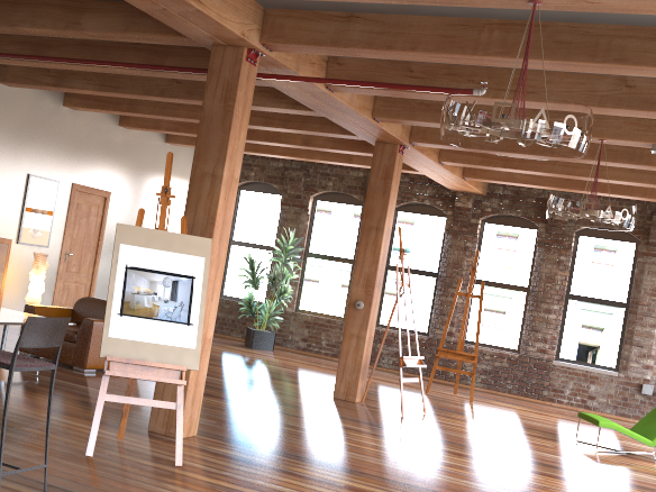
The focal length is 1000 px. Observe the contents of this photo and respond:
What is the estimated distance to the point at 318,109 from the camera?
10186mm

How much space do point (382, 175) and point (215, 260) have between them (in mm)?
4495

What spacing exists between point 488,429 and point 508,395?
4569 mm

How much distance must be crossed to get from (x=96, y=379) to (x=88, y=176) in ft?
16.7

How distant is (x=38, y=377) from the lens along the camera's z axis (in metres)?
9.35

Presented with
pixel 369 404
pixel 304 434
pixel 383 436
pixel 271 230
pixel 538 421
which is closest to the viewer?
pixel 304 434

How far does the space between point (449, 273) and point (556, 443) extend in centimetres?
536

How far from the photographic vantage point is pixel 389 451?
29.0 feet

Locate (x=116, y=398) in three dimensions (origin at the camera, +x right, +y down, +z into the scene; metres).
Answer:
(-1.43, 1.03, 6.62)

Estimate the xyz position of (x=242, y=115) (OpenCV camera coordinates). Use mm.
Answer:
(-678, -1030, 7809)

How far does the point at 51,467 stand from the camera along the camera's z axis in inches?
235

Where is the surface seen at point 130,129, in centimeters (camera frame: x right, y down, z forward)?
(-305, -180, 1520)

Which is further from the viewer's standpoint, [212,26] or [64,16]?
[64,16]

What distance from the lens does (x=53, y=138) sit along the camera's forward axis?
13.4 metres

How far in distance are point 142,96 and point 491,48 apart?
5.46 m

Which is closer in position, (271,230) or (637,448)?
(637,448)

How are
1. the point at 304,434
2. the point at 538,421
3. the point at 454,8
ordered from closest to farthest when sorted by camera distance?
the point at 454,8
the point at 304,434
the point at 538,421

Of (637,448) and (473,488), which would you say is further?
(637,448)

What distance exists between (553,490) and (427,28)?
3.92 metres

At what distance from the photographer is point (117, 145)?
14912 mm

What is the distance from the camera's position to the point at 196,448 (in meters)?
7.38

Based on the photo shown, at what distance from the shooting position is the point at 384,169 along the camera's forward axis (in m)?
11.9

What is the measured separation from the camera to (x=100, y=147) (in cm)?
1450
